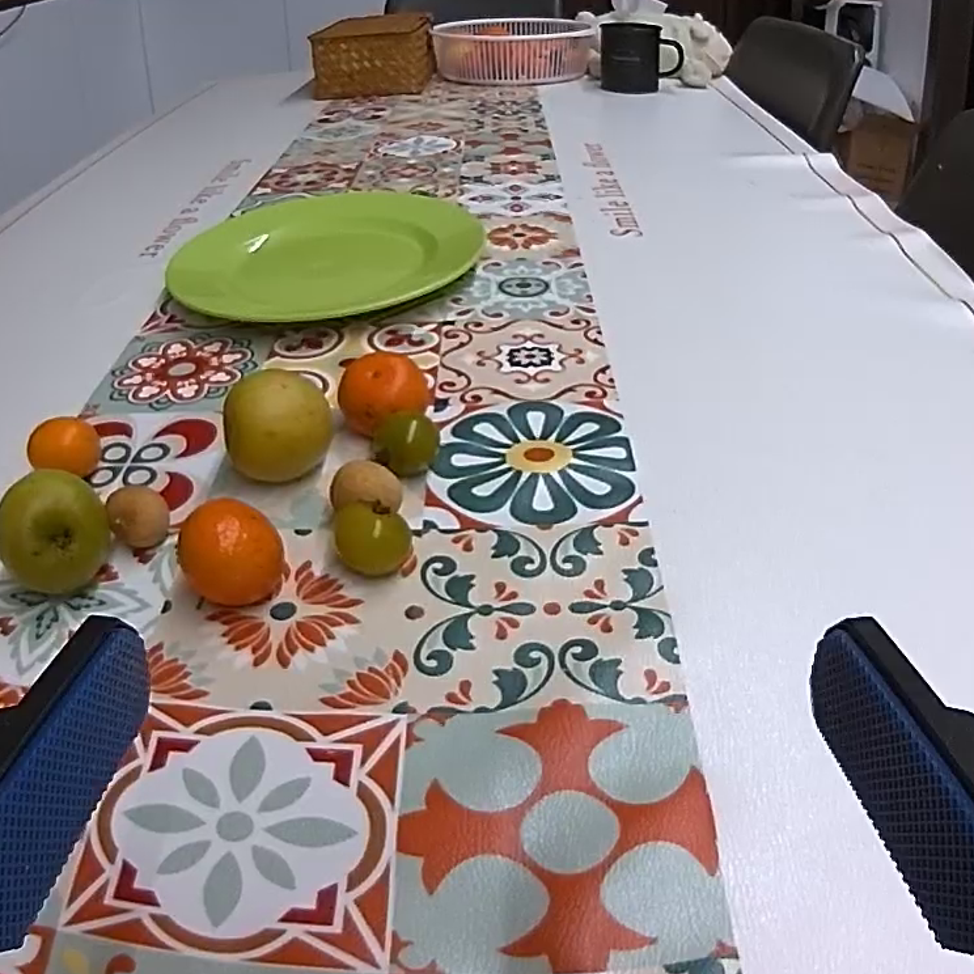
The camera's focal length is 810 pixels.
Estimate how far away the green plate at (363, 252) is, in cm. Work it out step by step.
True span ≈ 21.8 cm
Edge pixels: (167, 273), (483, 240)
Apparent span = √((483 − 167)² + (273 − 240)²) = 318 px
Distance = focal length × true span ÷ apparent span = 810 × 21.8 ÷ 318 = 55.5 cm
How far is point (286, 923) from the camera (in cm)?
18.1
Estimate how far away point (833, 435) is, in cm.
36.8
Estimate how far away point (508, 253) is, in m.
0.567
